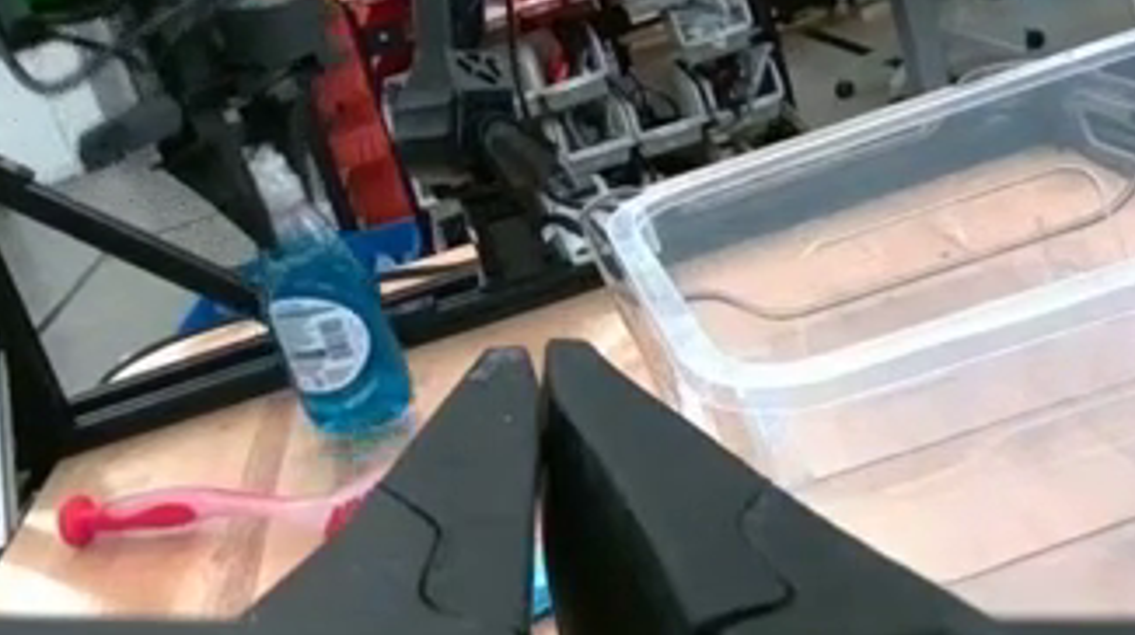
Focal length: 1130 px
the bottle at pixel (326, 326) long side ... 0.177 m
the bottle at pixel (326, 326) physical width ... 0.060 m
